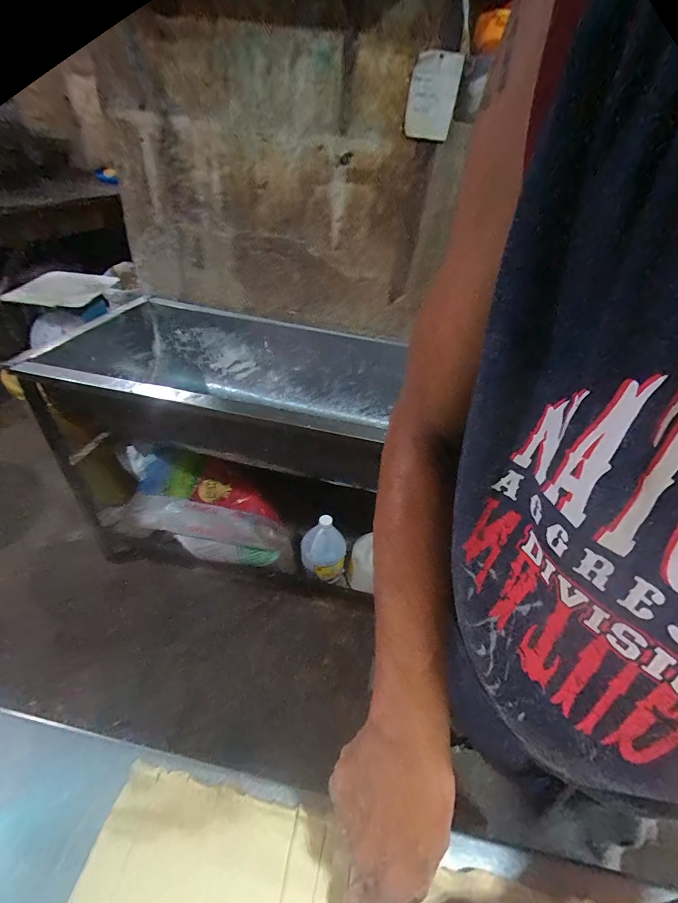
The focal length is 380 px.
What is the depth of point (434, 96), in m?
0.799
